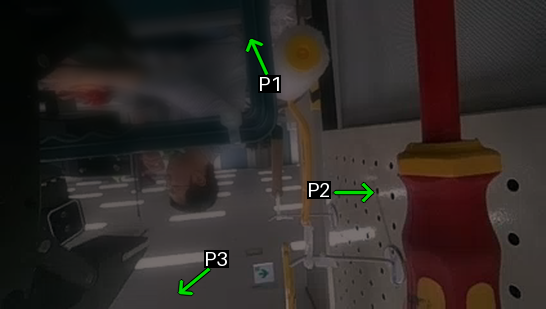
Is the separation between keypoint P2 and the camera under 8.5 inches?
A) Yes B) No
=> B
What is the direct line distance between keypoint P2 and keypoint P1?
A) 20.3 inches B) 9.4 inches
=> B
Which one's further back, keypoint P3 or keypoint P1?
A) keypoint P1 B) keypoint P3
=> B
